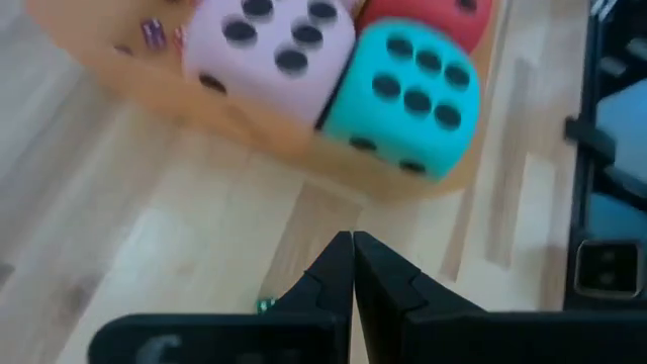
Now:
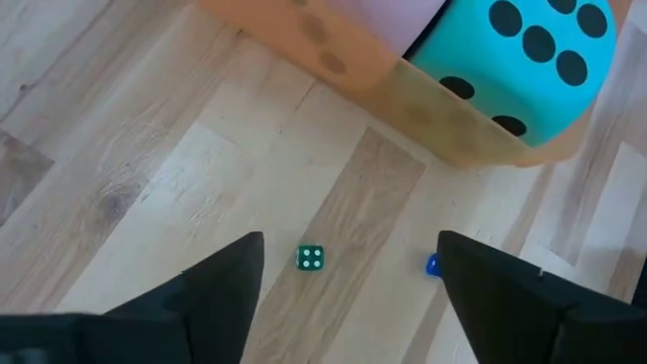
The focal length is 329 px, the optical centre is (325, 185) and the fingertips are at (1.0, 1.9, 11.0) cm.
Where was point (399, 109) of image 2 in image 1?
[326, 166]
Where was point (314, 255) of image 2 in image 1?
[270, 305]
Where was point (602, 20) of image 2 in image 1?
[464, 78]
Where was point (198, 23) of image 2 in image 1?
[140, 118]
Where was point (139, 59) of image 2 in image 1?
[89, 158]
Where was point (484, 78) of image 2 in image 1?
[380, 136]
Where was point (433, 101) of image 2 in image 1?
[347, 160]
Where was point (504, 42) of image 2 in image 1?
[390, 109]
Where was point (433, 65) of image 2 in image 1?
[339, 130]
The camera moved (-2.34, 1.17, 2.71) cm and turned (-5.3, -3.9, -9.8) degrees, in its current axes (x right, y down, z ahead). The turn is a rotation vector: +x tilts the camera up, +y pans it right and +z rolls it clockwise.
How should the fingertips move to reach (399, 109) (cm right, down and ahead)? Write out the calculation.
Same point in image 1: (326, 166)
Lens distortion: small
Without the rotation = (326, 166) rotated by (5.3, 3.9, 9.8) degrees = (354, 138)
Shift in x = 354 − 399 = -45 px
Pixels from centre = 354 − 325 = 29 px
Depth = (focal length × move right − pixels from centre × move ahead) ÷ shift = (329 × (-2.34) − 29 × 2.71) ÷ (-45) = (-769.86 − 78.59) ÷ (-45) = -848.45 ÷ (-45) = 18.9 cm
Right of the camera = (x − centre x) × depth ÷ focal length = (399 − 325) × 18.9 ÷ 329 = 4.3 cm
Down from the camera = (y − centre y) × depth ÷ focal length = (109 − 185) × 18.9 ÷ 329 = -4.4 cm
Offset = (right, down, depth) − fingertips = (4.3, -4.4, 18.9) − (1.0, 1.9, 11.0) = (3.3, -6.3, 7.9) cm
Between the fingers? no
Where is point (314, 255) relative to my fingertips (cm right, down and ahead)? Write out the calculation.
Same point in image 1: (270, 305)
Lens distortion: small
Without the rotation = (270, 305) rotated by (5.3, 3.9, 9.8) degrees = (278, 262)
Shift in x = 278 − 314 = -36 px
Pixels from centre = 278 − 325 = -47 px
Depth = (focal length × move right − pixels from centre × move ahead) ÷ shift = (329 × (-2.34) − (-47) × 2.71) ÷ (-36) = (-769.86 − (-127.37)) ÷ (-36) = -642.49 ÷ (-36) = 17.8 cm
Right of the camera = (x − centre x) × depth ÷ focal length = (314 − 325) × 17.8 ÷ 329 = -0.6 cm
Down from the camera = (y − centre y) × depth ÷ focal length = (255 − 185) × 17.8 ÷ 329 = 3.8 cm
Offset = (right, down, depth) − fingertips = (-0.6, 3.8, 17.8) − (1.0, 1.9, 11.0) = (-1.6, 1.9, 6.8) cm
Between the fingers? no
